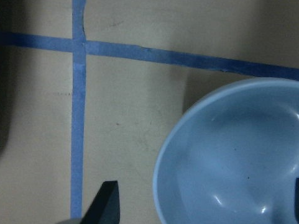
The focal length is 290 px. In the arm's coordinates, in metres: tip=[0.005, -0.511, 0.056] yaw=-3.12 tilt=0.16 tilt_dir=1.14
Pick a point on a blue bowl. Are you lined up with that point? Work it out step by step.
Blue bowl: at (261, 162)
Where the gripper would land: (204, 147)
Gap right in the image ≈ 0.041 m
Gap up in the image ≈ -0.015 m
Image right, in the arm's axes = (cos(yaw), sin(yaw)) = (cos(-3.12), sin(-3.12)) = (-1.000, -0.022)
Image up, in the arm's axes = (-sin(yaw), cos(yaw)) = (0.022, -1.000)
Move = gap right * image right + gap up * image up = 0.041 * (-1.000, -0.022) + (-0.015) * (0.022, -1.000) = (-0.041, 0.014) m
Goal = tip + move = (0.005, -0.511) + (-0.041, 0.014) = (-0.036, -0.497) m
Distance to move = sqrt((-0.041)^2 + 0.014^2) = 0.043 m
Lined up (within 0.02 m)? 0.043 >= 0.02, so no
